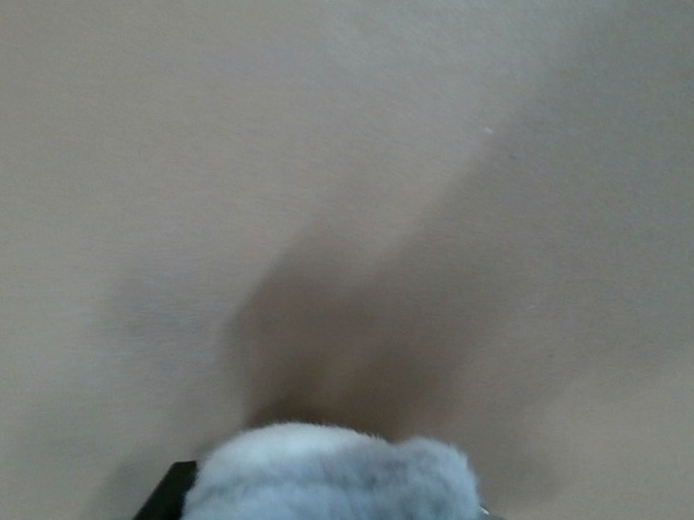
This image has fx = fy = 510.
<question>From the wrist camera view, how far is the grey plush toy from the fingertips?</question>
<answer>~45mm</answer>
